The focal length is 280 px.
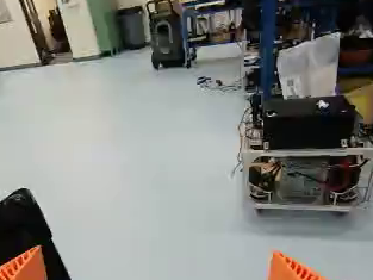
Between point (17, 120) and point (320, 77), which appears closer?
point (320, 77)

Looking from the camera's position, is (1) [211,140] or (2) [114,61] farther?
(2) [114,61]

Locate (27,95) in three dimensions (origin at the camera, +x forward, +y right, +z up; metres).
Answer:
(4.449, -2.509, 0.684)

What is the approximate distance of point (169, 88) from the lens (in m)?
3.73

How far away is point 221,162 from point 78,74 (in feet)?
14.49

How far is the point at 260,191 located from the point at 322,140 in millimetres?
341

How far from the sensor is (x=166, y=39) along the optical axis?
4.69 m

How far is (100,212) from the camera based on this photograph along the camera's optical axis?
1.53 metres

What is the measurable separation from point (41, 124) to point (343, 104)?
290.4 cm

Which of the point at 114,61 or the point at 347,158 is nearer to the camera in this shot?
the point at 347,158

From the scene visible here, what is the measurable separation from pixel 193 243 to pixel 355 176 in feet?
2.38

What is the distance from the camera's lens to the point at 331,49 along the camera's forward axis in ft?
4.27

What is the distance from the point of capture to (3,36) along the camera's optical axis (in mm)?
6929

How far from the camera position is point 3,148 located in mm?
2598

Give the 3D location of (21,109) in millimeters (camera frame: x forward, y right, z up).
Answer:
(3778, -2213, 413)

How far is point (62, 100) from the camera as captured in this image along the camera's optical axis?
389.0 cm

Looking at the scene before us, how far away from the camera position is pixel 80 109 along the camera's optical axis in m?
3.43
